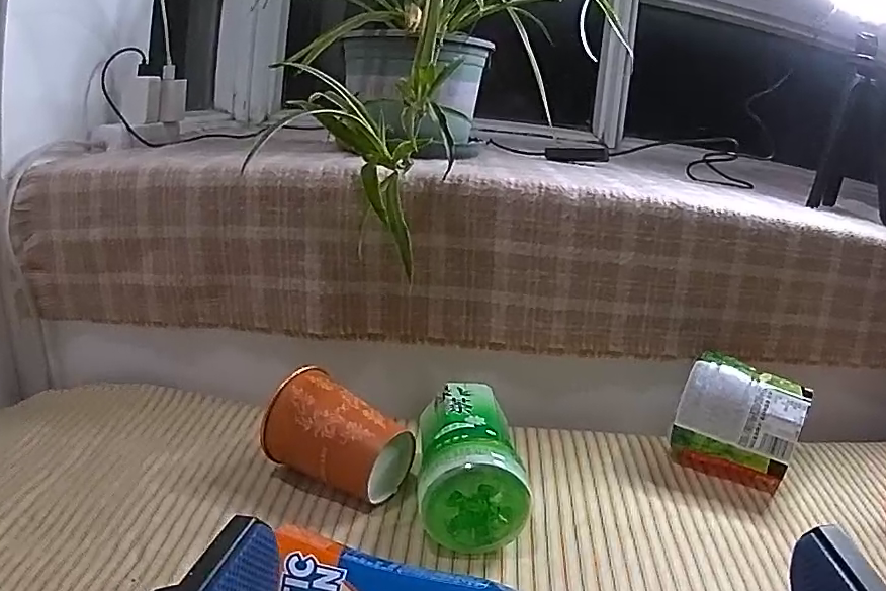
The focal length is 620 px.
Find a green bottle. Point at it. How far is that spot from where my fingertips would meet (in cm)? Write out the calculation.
Where the fingertips would meet: at (527, 514), depth ~ 13.1 cm
Green bottle: at (473, 480), depth ~ 33.4 cm
Forward = object depth - fingertip depth = 33.4 - 13.1 = 20.3 cm
Right of the fingertips ~ -2.9 cm
Down from the fingertips ~ 3.5 cm
Total distance = sqrt(forward**2 + right**2 + down**2) = sqrt(20.3**2 + (-2.9)**2 + 3.5**2) = 20.8 cm
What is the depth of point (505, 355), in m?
0.50
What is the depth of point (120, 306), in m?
0.44
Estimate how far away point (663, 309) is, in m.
0.49
